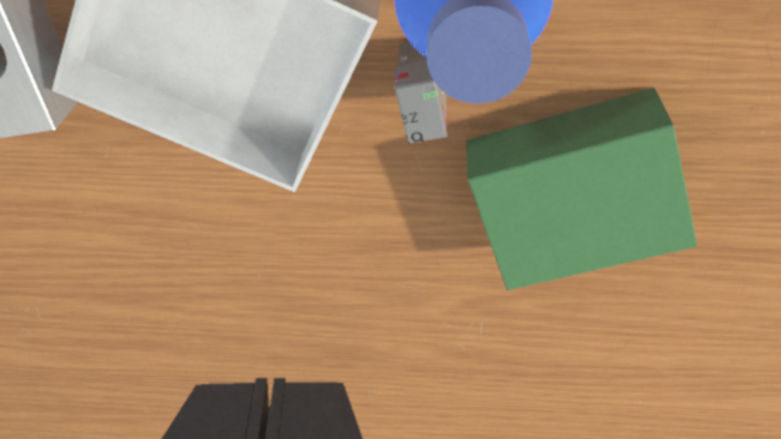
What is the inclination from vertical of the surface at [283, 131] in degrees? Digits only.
90
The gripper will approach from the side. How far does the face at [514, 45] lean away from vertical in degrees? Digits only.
90
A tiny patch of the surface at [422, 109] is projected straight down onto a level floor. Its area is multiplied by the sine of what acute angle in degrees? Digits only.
90
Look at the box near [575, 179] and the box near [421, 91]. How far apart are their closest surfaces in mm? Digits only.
31
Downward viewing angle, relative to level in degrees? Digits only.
56
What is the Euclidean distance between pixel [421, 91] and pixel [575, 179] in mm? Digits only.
91
